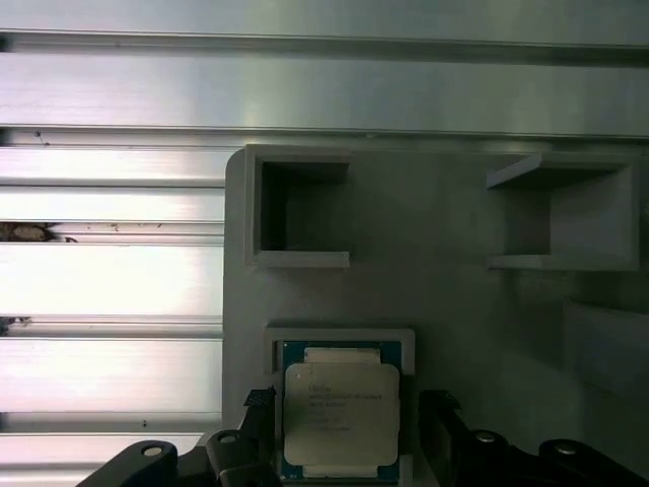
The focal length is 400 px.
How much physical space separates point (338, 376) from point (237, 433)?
5.3 cm

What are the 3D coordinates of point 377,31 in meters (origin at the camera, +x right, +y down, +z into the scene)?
(0.023, -0.093, 0.171)

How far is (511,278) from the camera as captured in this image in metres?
0.165

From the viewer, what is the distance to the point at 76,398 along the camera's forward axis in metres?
0.167

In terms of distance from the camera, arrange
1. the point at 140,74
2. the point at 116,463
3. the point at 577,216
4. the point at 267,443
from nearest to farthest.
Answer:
1. the point at 116,463
2. the point at 267,443
3. the point at 577,216
4. the point at 140,74

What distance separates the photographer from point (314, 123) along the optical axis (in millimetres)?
171

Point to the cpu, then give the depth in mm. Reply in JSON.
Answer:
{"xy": [340, 411], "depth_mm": 148}

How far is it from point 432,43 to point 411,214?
0.251ft

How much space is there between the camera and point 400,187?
0.539 feet

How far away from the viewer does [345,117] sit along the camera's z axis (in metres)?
0.171

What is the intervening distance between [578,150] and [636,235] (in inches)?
2.51

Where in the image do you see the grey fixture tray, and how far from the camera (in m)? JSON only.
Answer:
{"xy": [456, 305], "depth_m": 0.165}

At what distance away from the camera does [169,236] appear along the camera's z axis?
169 millimetres

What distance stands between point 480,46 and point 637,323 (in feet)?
0.413

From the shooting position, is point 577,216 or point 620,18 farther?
point 620,18

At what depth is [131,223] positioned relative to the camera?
169 mm

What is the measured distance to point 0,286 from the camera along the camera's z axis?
0.545ft

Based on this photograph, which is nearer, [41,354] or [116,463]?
[116,463]

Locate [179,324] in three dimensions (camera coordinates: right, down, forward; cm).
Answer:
(-6.1, 3.2, 16.8)
